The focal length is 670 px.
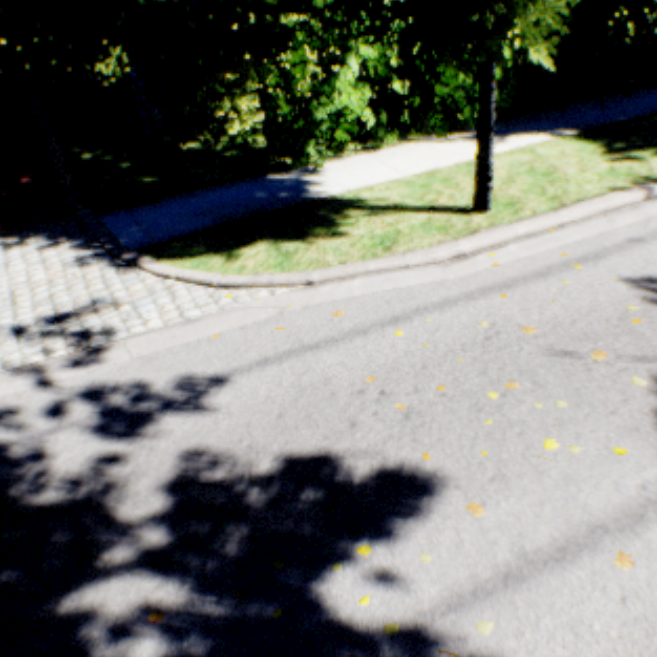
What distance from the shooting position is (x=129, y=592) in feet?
12.6

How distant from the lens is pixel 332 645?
3439 mm

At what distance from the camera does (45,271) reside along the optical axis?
7.37 metres

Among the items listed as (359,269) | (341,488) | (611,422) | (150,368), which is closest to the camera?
(341,488)

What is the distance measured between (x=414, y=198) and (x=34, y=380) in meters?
4.74

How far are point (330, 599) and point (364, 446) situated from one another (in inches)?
49.1

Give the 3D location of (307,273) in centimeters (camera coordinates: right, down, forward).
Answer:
(-21, -53, 675)

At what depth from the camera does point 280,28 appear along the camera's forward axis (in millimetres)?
8629

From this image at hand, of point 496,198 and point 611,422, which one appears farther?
point 496,198

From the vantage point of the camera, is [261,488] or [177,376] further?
[177,376]

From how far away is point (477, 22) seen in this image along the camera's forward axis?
5.88 meters

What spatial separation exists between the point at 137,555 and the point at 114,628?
492 mm

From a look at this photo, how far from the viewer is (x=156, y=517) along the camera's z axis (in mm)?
4295

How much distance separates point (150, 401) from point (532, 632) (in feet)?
10.8

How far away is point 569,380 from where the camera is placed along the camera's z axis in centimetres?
513

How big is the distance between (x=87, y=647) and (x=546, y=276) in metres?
5.07

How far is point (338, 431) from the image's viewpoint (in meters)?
4.85

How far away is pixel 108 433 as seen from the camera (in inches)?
199

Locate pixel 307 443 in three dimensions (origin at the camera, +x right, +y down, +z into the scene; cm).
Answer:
(-15, 83, 476)

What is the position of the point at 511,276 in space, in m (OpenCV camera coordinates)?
(1.80, -0.50, 6.61)

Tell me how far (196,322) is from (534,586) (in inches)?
152

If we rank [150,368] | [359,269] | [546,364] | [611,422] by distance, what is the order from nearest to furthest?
[611,422], [546,364], [150,368], [359,269]

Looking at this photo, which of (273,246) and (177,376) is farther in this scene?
(273,246)
